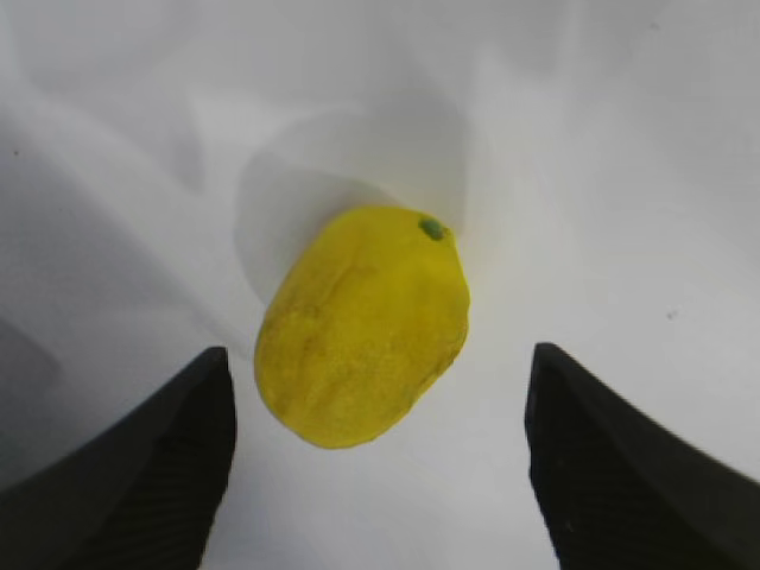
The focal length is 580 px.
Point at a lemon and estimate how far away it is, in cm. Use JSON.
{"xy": [365, 321], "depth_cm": 12.6}
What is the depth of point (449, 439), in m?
0.188
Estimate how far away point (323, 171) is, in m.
0.160
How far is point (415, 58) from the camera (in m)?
0.143
